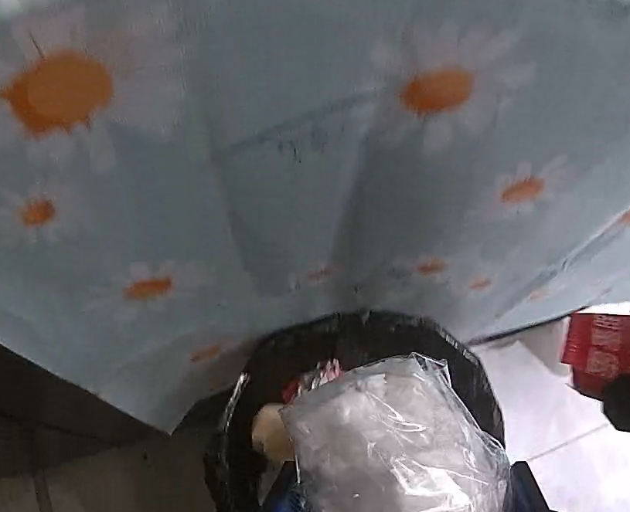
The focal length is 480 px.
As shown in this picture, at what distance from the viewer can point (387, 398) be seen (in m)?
0.094

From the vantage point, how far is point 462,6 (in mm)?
106

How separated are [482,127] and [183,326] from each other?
0.203 meters

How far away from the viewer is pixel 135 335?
25.8 cm

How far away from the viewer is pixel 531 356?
0.975m

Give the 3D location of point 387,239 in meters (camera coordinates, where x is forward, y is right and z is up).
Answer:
(0.243, 0.037, 0.009)

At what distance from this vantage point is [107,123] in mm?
115

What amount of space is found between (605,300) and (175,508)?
796mm

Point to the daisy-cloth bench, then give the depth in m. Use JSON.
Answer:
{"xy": [330, 72], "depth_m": 0.122}

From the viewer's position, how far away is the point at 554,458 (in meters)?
0.879

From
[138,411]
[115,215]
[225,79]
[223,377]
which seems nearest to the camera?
[225,79]

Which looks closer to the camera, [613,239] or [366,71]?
[366,71]

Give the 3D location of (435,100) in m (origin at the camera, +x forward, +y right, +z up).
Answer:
(0.141, 0.035, 0.050)

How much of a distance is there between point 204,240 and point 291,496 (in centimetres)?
12.4

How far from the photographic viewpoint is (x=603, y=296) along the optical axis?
51.3 centimetres

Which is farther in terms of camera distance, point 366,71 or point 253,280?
point 253,280

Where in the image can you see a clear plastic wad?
(400, 481)

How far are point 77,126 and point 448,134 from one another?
4.69 inches

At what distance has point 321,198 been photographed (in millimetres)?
189
